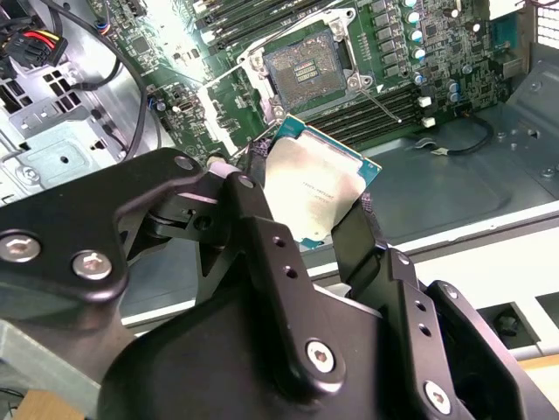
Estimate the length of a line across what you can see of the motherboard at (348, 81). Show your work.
Real size: about 31.6 cm
Opposite edges: (145, 81), (507, 81)
Size in pixels = 507 - 145 = 362 px
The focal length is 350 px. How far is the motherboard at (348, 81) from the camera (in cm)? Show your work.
Distance from the camera = focal length * real size / size in pixels = 350 * 31.6 / 362 = 30.6 cm
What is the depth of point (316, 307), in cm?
7.4
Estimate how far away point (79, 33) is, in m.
0.297
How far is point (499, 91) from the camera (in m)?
0.301
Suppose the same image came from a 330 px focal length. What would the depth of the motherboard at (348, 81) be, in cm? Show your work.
Distance from the camera = focal length * real size / size in pixels = 330 * 31.6 / 362 = 28.8 cm
